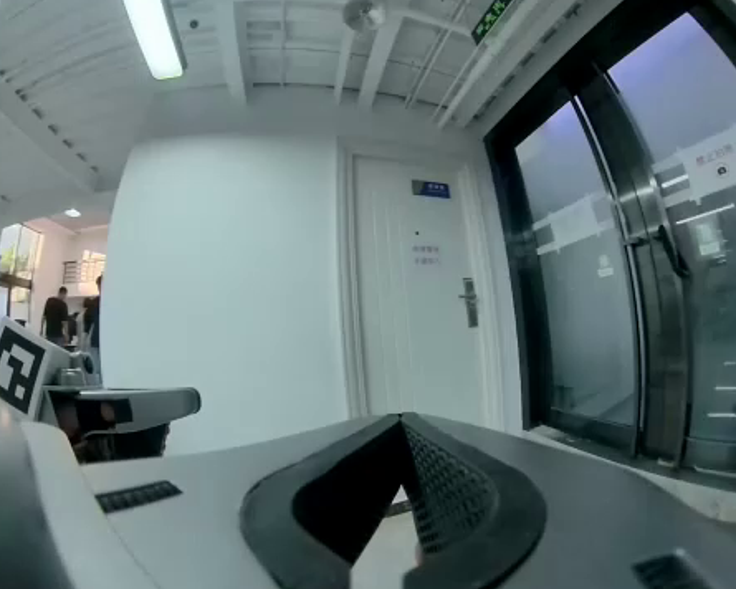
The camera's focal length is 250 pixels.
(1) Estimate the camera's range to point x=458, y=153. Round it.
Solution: Around 171 centimeters
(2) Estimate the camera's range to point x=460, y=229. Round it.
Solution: Around 163 centimeters
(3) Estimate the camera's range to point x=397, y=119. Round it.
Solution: Around 164 centimeters
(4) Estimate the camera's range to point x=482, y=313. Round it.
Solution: Around 156 centimeters
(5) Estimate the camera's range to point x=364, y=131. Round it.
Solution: Around 156 centimeters
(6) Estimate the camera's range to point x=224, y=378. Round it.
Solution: Around 116 centimeters
